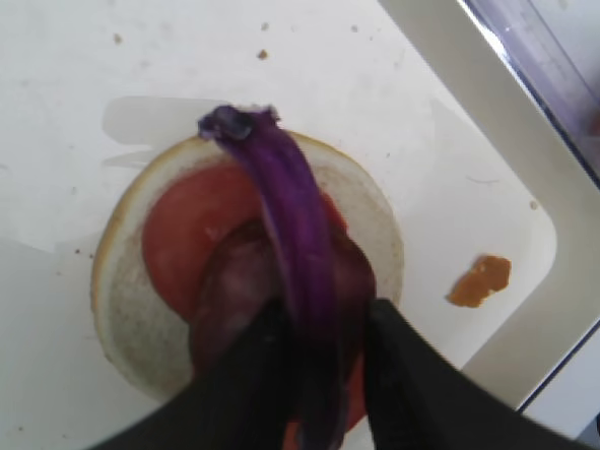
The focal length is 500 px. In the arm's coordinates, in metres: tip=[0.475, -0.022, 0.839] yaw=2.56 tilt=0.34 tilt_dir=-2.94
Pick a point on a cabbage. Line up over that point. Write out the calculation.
Cabbage: at (295, 254)
Where the gripper would land: (329, 335)
Offset right in the image ≈ -0.011 m
Offset up in the image ≈ 0.024 m
Image right, in the arm's axes = (cos(yaw), sin(yaw)) = (cos(2.56), sin(2.56)) = (-0.836, 0.549)
Image up, in the arm's axes = (-sin(yaw), cos(yaw)) = (-0.549, -0.836)
Move = offset right * image right + offset up * image up = -0.011 * (-0.836, 0.549) + 0.024 * (-0.549, -0.836) = (-0.004, -0.026) m
New position = tip + move = (0.475, -0.022) + (-0.004, -0.026) = (0.471, -0.048) m
Length of the move = sqrt((-0.004)^2 + (-0.026)^2) = 0.026 m
Lined up to begin with (within 0.02 m)? 0.026 >= 0.02, so no
